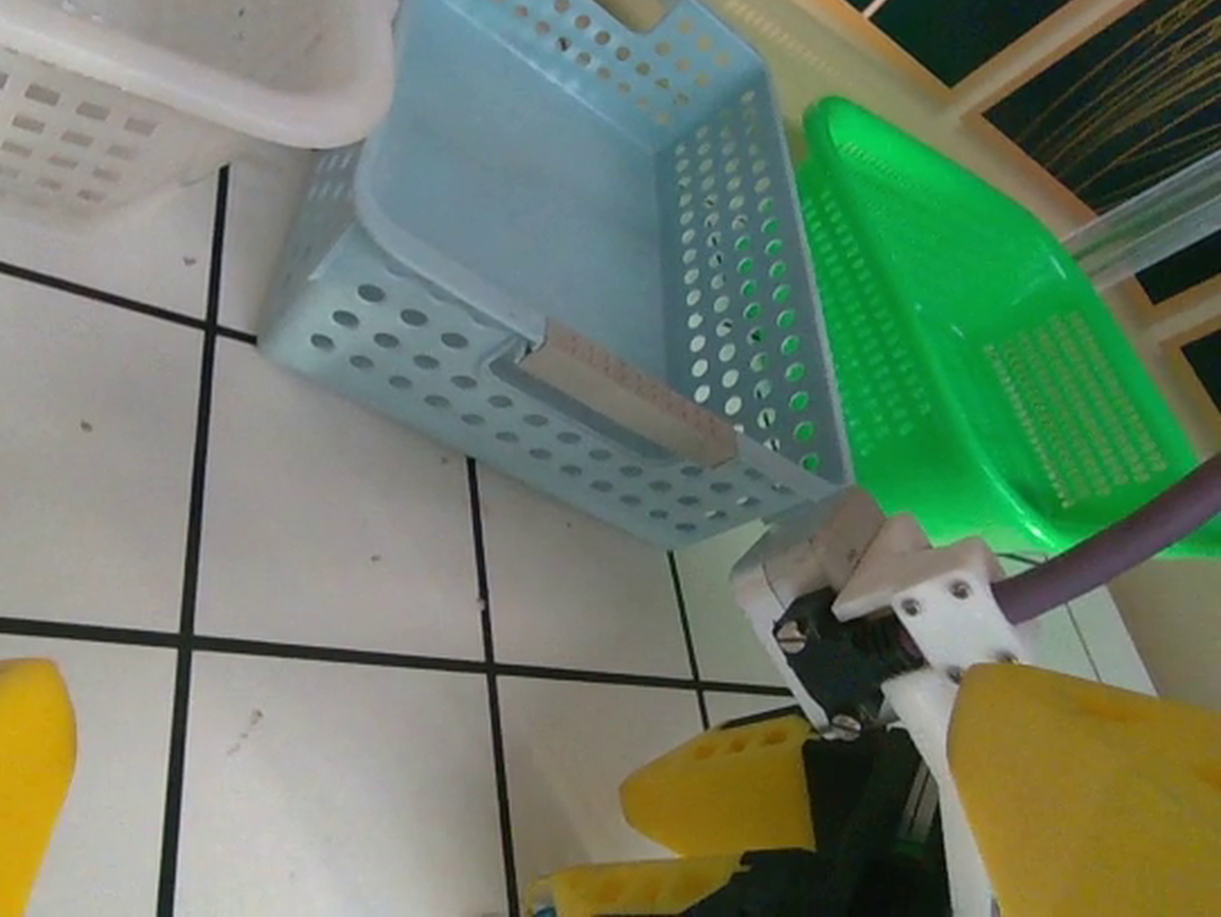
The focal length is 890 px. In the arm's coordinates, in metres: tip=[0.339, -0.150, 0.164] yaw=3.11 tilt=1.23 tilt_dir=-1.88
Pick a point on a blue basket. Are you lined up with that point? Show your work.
Blue basket: pixel (546, 219)
Spot straight below the gripper: (63, 890)
Error right in the picture ≈ 0.133 m
Error up in the picture ≈ 0.292 m
Picture right, in the arm's axes = (cos(yaw), sin(yaw)) = (cos(3.11), sin(3.11)) = (-1.000, 0.032)
Picture up, in the arm's axes = (-sin(yaw), cos(yaw)) = (-0.032, -1.000)
Move = error right * picture right + error up * picture up = 0.133 * (-1.000, 0.032) + 0.292 * (-0.032, -1.000) = (-0.142, -0.288) m
Target = tip + move = (0.339, -0.150) + (-0.142, -0.288) = (0.197, -0.438) m
Distance to move = sqrt((-0.142)^2 + (-0.288)^2) = 0.321 m
Lined up (within 0.02 m)? 0.321 >= 0.02, so no
